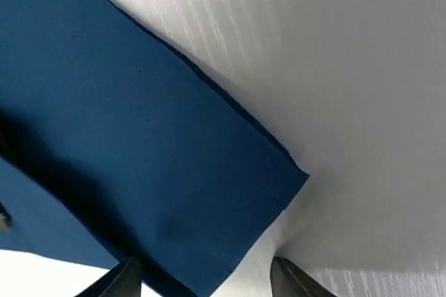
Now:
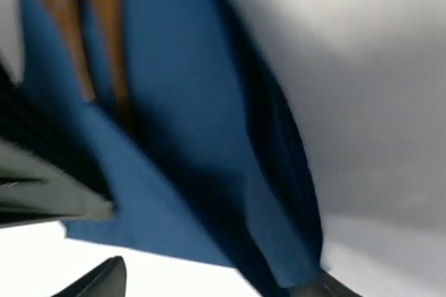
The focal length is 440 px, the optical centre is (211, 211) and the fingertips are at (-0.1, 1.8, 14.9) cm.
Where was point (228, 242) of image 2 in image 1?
[118, 248]
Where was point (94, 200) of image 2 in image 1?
out of view
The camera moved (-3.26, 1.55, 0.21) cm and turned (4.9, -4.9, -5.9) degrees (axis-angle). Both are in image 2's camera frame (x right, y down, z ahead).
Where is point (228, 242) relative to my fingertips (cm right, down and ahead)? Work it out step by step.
In image 1: (118, 248)
Lens distortion: small
Without the rotation = (118, 248) rotated by (-4.9, 4.9, 5.9) degrees = (151, 278)
Parallax in x = 151 − 228 = -77 px
Pixels from centre = 151 − 211 = -60 px
Depth = (focal length × move right − pixels from centre × move ahead) / parallax = (440 × (-3.26) − (-60) × 0.21) / (-77) = (-1434.4 − (-12.6)) / (-77) = -1421.8 / (-77) = 18.5 cm
Right of the camera = (x − centre x) × depth / focal length = (228 − 211) × 18.5 / 440 = 0.7 cm
Down from the camera = (y − centre y) × depth / focal length = (242 − 211) × 18.5 / 440 = 1.3 cm
From the fingertips = (right, down, depth) − fingertips = (0.7, 1.3, 18.5) − (-0.1, 1.8, 14.9) = (0.8, -0.5, 3.6) cm
Would the fingertips close on that exact spot? no
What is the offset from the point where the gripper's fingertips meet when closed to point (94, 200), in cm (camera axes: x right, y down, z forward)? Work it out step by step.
In image 1: out of view, so can't triangulate
Depth ≈ 21.6 cm
Right of the camera = (x − centre x) × depth / focal length = (94 − 211) × 21.6 / 440 = -5.7 cm
Down from the camera = (y − centre y) × depth / focal length = (200 − 211) × 21.6 / 440 = -0.5 cm
From the fingertips = (right, down, depth) − fingertips = (-5.7, -0.5, 21.6) − (-0.1, 1.8, 14.9) = (-5.6, -2.3, 6.7) cm
Would the fingertips close on that exact spot? no
